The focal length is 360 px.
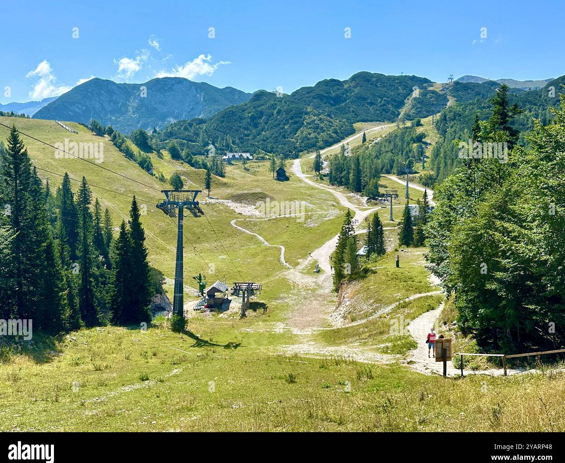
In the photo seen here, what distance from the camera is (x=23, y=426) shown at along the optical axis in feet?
45.9

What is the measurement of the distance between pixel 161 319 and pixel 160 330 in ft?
44.7

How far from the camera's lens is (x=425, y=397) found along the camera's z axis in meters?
16.5

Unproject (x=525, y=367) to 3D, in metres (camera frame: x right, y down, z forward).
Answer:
(13.61, 7.59, 20.24)

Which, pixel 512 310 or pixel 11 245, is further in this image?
pixel 11 245

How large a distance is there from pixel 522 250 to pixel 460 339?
11.3 metres

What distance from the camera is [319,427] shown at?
43.8 ft

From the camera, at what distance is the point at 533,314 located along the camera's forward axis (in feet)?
75.7

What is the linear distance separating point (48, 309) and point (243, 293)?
30.1 meters

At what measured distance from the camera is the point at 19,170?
44.0 metres

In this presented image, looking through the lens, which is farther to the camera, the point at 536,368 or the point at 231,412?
the point at 536,368

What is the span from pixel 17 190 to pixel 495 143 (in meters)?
54.1

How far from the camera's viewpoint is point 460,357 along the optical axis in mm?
24153

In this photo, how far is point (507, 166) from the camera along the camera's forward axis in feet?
114

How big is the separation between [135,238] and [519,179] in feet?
167

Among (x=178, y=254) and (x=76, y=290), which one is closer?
(x=178, y=254)

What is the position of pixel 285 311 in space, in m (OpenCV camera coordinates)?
(0.49, 13.68, 61.31)

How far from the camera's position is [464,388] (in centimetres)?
1723

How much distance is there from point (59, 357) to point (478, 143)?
43462 millimetres

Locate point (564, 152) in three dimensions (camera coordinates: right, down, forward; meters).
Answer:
(17.03, -4.76, 21.85)

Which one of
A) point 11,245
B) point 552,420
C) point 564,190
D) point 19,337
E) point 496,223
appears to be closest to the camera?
point 552,420

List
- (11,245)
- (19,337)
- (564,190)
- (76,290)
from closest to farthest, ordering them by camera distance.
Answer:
(564,190), (19,337), (11,245), (76,290)

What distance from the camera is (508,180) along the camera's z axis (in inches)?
1119
